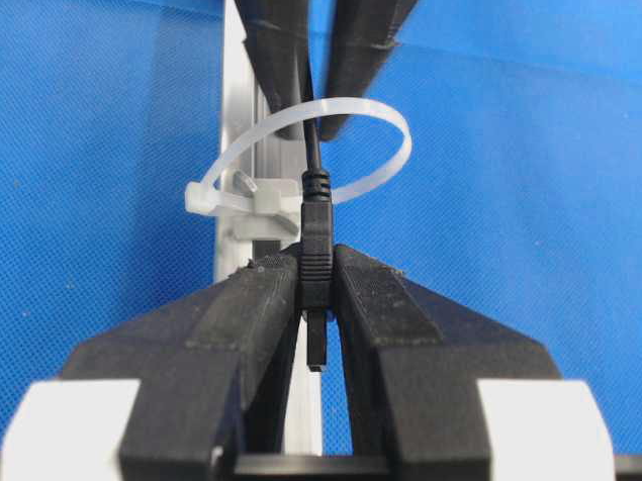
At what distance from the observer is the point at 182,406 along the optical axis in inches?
2.55

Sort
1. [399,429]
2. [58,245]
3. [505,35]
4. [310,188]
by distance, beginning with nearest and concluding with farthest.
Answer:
1. [399,429]
2. [310,188]
3. [58,245]
4. [505,35]

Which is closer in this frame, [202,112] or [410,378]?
[410,378]

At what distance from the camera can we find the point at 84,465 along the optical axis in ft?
0.195

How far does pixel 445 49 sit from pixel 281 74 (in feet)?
0.480

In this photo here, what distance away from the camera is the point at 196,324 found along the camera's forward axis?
8.4 centimetres

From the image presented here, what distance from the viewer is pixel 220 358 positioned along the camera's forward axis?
7.2 cm

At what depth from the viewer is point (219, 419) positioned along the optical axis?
6.3cm

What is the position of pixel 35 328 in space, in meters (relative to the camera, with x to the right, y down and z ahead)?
(-0.084, 0.026, 0.189)

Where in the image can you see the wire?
(316,246)

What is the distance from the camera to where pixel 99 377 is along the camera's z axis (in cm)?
6.9

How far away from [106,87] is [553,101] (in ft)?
0.605

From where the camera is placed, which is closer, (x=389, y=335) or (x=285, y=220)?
(x=389, y=335)

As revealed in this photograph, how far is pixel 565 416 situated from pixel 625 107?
0.855ft

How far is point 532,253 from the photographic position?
0.788 ft

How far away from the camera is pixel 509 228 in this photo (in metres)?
0.243

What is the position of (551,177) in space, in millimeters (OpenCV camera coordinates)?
(92, -25, 259)

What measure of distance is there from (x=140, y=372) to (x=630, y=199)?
24.4 centimetres
